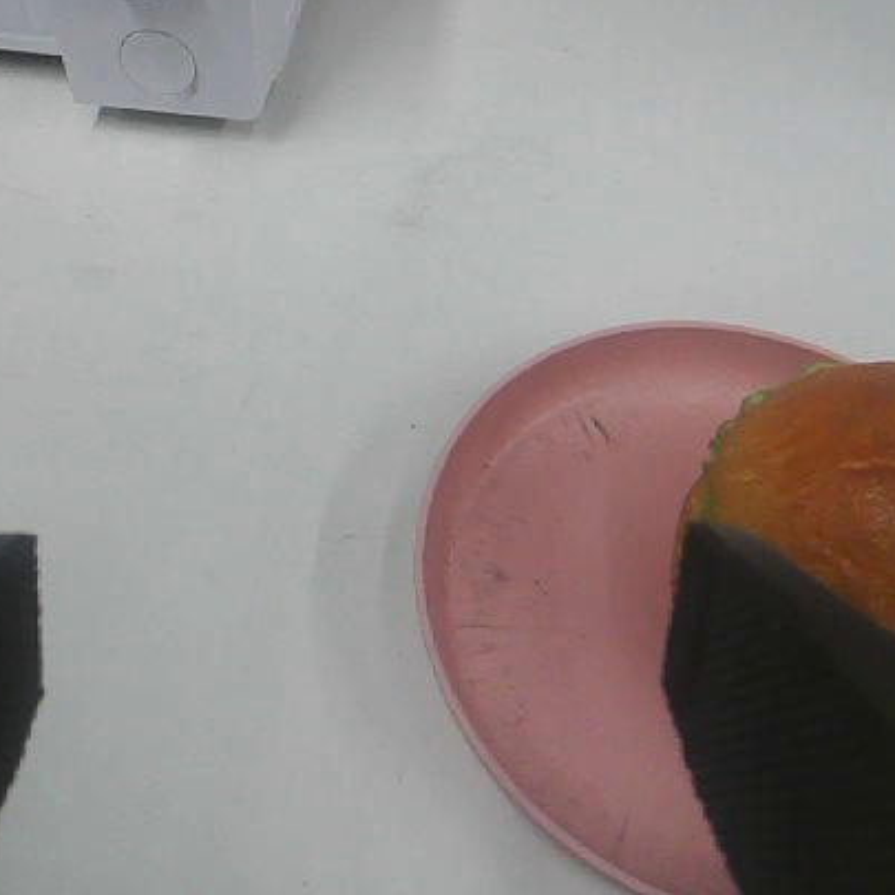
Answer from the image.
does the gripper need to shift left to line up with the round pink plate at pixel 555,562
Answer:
nope
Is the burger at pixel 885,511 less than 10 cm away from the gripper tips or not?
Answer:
nope
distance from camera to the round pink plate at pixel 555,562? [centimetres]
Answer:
38.5
